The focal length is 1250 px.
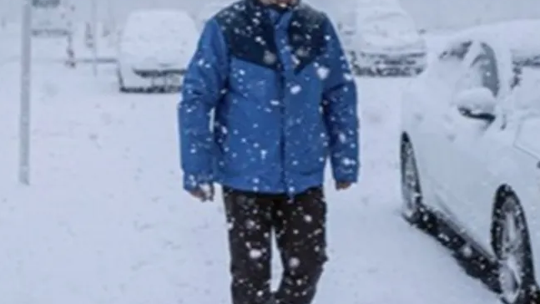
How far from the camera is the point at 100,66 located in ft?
103

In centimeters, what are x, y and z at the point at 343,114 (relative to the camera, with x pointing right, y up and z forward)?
(29, 15, 486)

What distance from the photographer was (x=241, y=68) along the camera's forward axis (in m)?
4.61

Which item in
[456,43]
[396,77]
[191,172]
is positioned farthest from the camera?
[396,77]

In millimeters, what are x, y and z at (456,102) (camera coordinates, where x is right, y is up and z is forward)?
(1052, 280, 6965)

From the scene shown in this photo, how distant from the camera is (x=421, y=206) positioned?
861 centimetres

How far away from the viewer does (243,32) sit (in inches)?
182

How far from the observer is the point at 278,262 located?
25.0 feet

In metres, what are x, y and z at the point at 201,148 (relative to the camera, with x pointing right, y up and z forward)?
(-0.25, 0.01, 4.61)

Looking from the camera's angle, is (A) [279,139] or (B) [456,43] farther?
(B) [456,43]

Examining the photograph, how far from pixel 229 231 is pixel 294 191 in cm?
31

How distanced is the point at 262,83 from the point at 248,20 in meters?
0.24

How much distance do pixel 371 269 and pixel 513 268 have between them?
1415 mm

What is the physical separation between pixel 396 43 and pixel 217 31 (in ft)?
70.9

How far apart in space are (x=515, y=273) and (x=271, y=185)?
1999 mm

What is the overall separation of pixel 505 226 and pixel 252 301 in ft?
6.95

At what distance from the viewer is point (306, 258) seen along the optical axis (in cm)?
487

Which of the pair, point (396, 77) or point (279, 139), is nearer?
point (279, 139)

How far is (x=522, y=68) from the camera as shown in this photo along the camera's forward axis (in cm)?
707

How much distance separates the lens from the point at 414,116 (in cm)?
863

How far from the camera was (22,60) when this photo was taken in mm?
10853

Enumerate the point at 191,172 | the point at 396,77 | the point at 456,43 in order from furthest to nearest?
the point at 396,77
the point at 456,43
the point at 191,172
